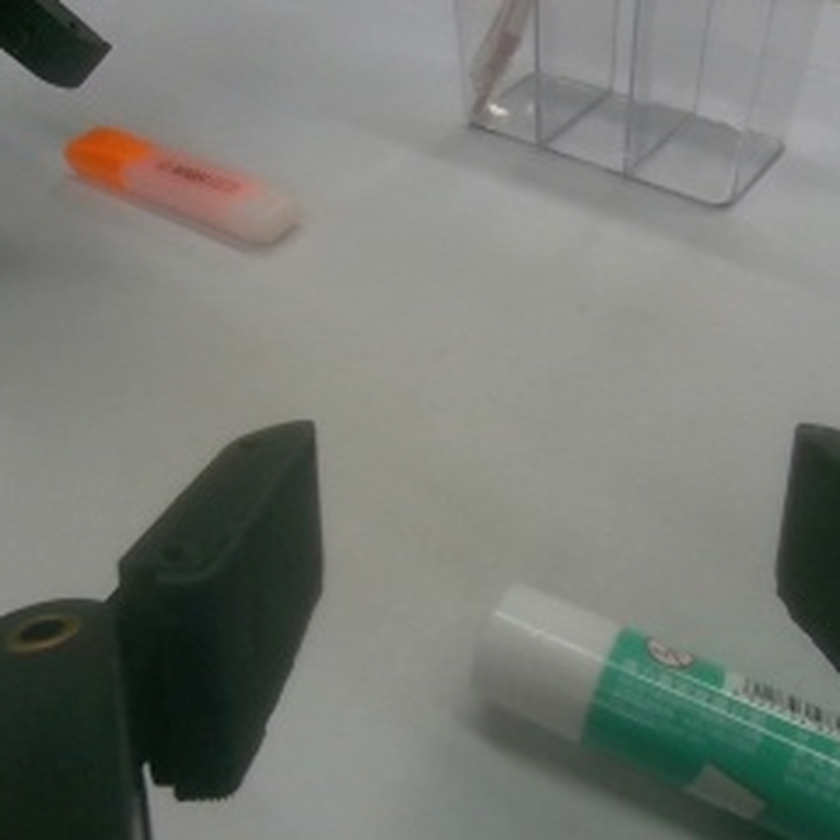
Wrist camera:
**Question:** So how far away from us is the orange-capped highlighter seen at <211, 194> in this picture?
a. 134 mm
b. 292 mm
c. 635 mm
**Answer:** b. 292 mm

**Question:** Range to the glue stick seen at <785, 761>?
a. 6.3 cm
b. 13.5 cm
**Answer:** b. 13.5 cm

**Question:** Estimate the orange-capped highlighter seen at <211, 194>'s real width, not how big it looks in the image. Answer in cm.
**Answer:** 2.3 cm

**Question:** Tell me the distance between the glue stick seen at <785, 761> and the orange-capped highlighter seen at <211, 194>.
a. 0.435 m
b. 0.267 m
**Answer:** b. 0.267 m

